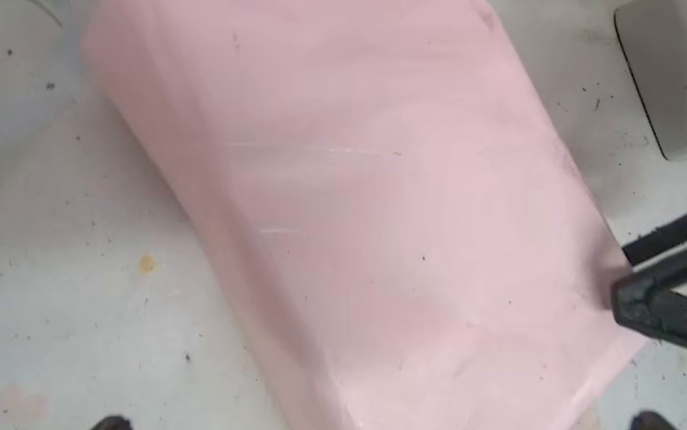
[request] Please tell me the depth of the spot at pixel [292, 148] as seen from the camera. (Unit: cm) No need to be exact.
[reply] Approx. 18 cm.
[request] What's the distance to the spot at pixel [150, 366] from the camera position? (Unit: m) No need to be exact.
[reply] Approx. 0.22 m.
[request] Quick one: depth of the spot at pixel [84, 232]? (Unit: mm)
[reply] Approx. 218 mm.
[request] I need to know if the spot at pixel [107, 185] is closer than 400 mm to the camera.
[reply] Yep.
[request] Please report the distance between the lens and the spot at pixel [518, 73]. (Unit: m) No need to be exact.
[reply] Approx. 0.22 m.
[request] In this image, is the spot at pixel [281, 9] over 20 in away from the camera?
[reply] Nope.
